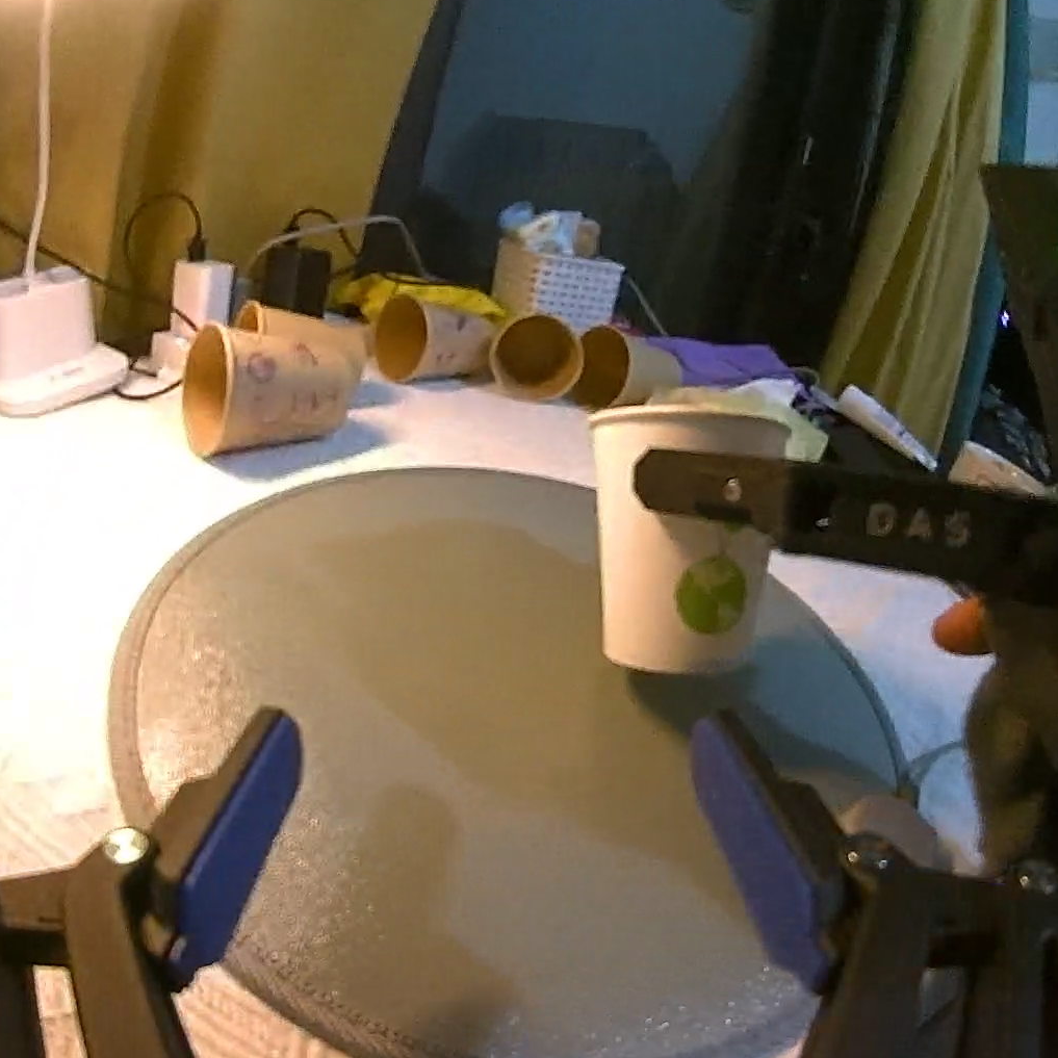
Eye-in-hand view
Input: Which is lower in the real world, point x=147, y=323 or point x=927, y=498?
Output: Point x=147, y=323.
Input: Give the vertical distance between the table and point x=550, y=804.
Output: About 0.0 inches.
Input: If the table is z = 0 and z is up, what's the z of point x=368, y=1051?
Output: About 0.0 inches.
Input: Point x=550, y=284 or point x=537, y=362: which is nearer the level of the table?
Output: Point x=537, y=362.
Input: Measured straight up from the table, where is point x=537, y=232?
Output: About 5.3 inches.
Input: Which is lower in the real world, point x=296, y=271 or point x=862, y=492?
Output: Point x=296, y=271.
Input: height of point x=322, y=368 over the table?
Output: About 1.8 inches.
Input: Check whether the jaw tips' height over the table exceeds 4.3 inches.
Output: No.
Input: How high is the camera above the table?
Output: About 5.9 inches.
